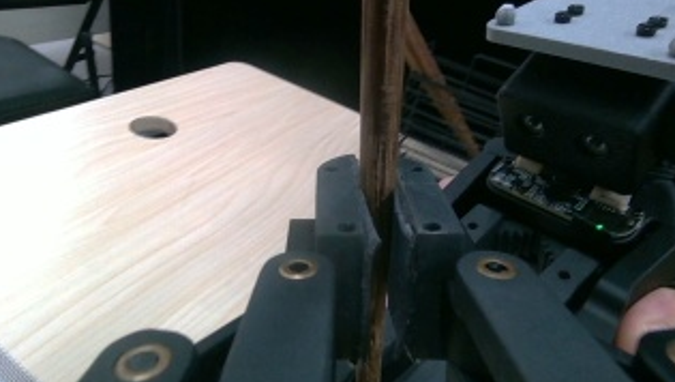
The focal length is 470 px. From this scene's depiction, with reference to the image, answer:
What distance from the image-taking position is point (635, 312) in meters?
0.140

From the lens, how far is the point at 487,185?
16.2 cm

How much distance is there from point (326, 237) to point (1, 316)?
298 millimetres

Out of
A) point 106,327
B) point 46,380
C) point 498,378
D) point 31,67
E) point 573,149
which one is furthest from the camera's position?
point 31,67

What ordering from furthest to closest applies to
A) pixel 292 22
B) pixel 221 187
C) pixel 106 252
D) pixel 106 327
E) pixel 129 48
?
pixel 129 48, pixel 292 22, pixel 221 187, pixel 106 252, pixel 106 327

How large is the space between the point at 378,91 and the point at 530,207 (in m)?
0.092

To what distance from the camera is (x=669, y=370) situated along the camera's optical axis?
5.5cm

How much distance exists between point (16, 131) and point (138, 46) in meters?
1.197

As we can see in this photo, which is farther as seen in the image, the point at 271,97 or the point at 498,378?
the point at 271,97

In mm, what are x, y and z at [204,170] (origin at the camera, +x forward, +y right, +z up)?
(458, -132, 21)

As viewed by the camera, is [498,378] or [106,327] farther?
[106,327]

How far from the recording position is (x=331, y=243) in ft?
0.256

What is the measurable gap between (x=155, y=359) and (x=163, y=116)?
51.0 centimetres

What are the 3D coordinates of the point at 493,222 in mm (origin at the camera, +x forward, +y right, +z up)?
(155, 52, -10)

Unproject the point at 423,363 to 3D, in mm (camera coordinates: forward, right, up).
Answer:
(114, 20, -41)

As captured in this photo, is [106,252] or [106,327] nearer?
[106,327]

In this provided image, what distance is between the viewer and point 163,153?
1.528 feet

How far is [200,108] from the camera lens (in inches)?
22.07

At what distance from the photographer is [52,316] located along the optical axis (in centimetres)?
29.2

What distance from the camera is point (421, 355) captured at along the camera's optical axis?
0.083m

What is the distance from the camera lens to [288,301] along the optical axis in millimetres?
65

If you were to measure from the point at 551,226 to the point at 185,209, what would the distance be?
32.5 centimetres
